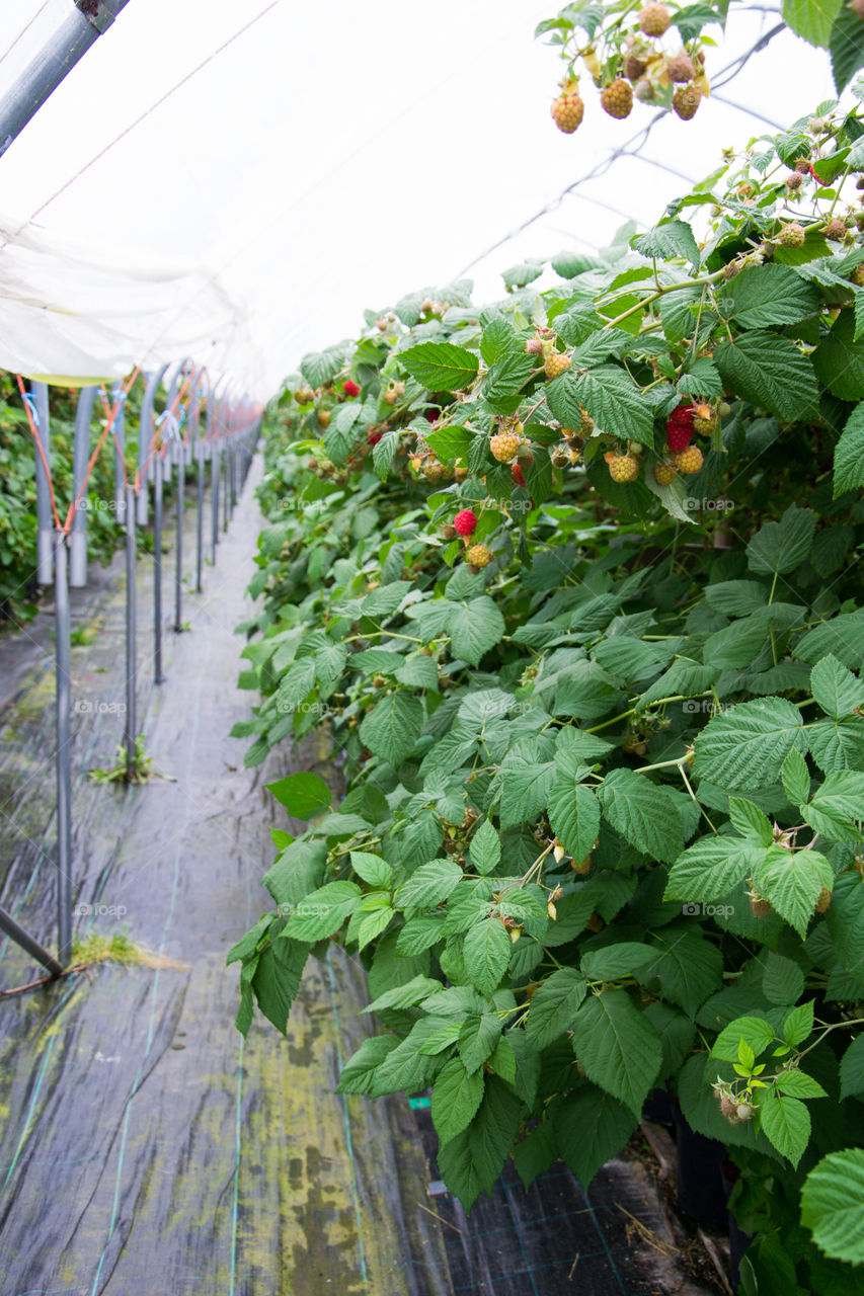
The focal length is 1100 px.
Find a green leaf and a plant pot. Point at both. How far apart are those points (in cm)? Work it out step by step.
Green leaf: pixel (481, 1144), depth ~ 109.3 cm
Plant pot: pixel (701, 1176), depth ~ 160.5 cm
Gap across the image ~ 44.0 cm
Depth gap = 160.5 - 109.3 = 51.2 cm
Straight-line distance = sqrt(gap across the image**2 + depth gap**2) = sqrt(44.0**2 + 51.2**2) = 67.5 cm
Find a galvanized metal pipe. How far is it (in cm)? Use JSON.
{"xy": [63, 748], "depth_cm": 221.5}
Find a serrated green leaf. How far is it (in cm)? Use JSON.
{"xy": [618, 1047], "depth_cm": 104.8}
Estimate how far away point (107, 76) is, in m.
1.47
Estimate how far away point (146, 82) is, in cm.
146.2
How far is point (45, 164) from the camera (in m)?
1.53
